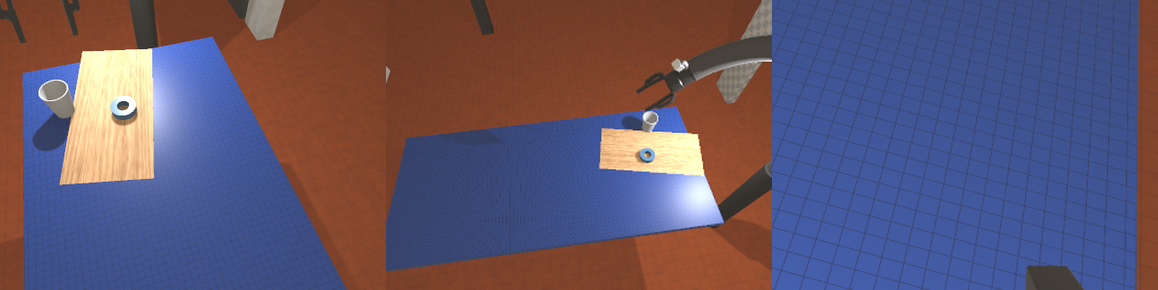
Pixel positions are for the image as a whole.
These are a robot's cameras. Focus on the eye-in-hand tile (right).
The spot at x=910, y=13 sits 66.5cm from the camera.
Taking depth into account, the spot at x=803, y=145 and the spot at x=1132, y=215 are 23.0cm apart.
Comparing the spot at x=1081, y=138 and the spot at x=963, y=243, the smaller distance from the camera belongs to the spot at x=963, y=243.
